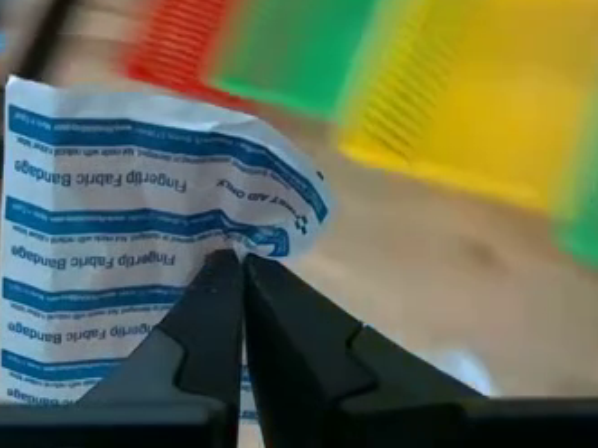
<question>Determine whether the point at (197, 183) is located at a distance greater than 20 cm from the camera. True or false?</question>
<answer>false</answer>
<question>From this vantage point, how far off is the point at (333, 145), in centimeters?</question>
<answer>approximately 39.0 cm</answer>
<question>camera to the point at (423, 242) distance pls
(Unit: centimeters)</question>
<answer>approximately 34.1 cm</answer>
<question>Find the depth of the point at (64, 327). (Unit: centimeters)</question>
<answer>approximately 10.5 cm</answer>
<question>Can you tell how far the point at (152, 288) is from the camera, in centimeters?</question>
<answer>approximately 10.7 cm</answer>
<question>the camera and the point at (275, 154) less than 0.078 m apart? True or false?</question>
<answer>false</answer>
